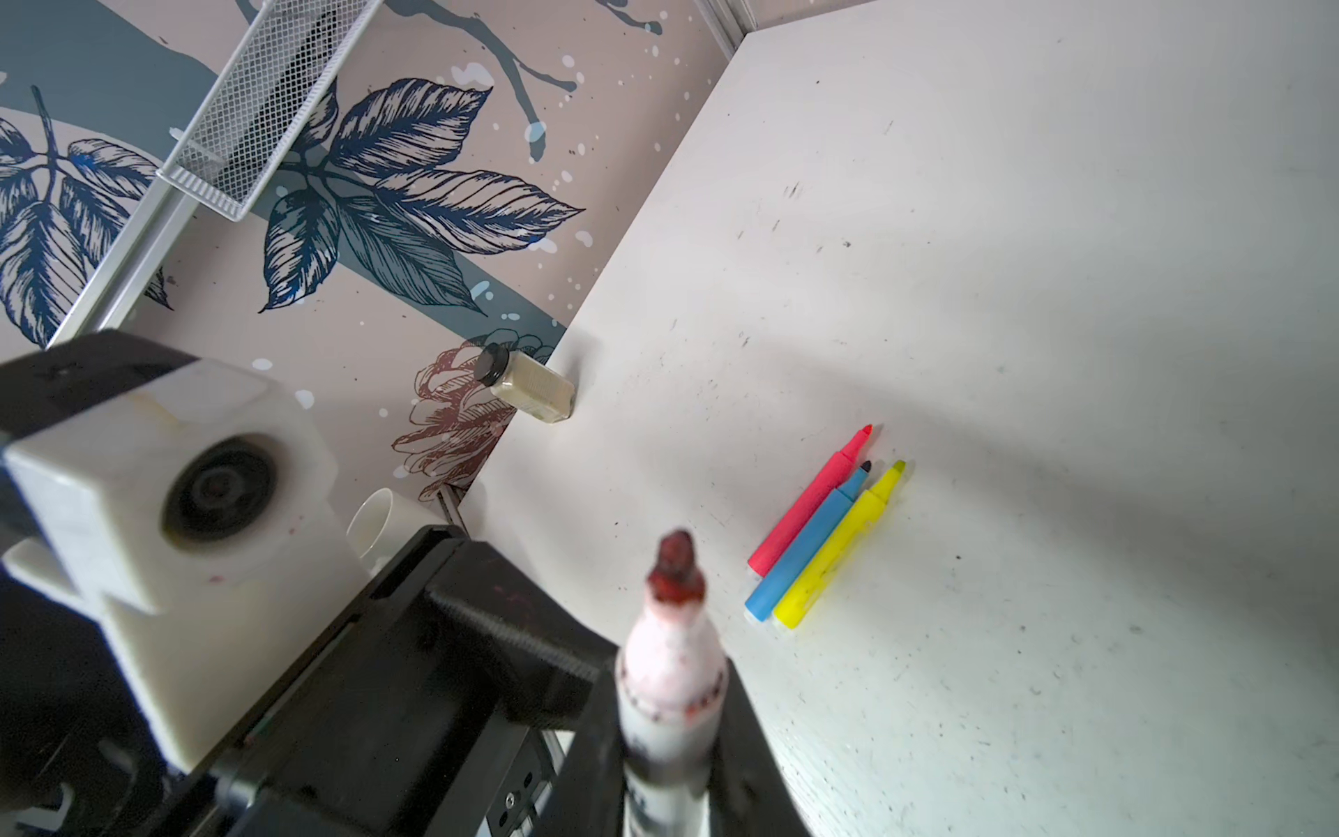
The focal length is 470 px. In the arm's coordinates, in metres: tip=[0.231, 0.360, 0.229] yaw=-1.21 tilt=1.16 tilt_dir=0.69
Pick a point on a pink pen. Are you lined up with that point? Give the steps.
Pink pen: at (812, 501)
Going straight down, the gripper lands at: (915, 713)
Gap right in the image ≈ -0.029 m
Gap up in the image ≈ 0.113 m
Image right, in the arm's axes = (cos(yaw), sin(yaw)) = (cos(-1.21), sin(-1.21)) = (0.353, -0.936)
Image up, in the arm's axes = (-sin(yaw), cos(yaw)) = (0.936, 0.353)
Move = gap right * image right + gap up * image up = -0.029 * (0.353, -0.936) + 0.113 * (0.936, 0.353) = (0.096, 0.067) m
Target = tip + move = (0.231, 0.360) + (0.096, 0.067) = (0.327, 0.427) m
Distance to move = sqrt(0.096^2 + 0.067^2) = 0.117 m
Lined up (within 0.02 m)? 0.117 >= 0.02, so no
